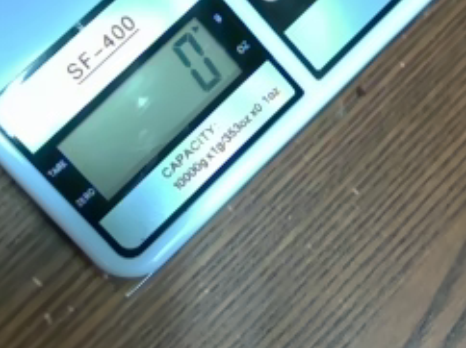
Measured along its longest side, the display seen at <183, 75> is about 2 in.
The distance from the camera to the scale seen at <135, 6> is 6 in.
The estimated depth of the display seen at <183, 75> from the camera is 7 in.
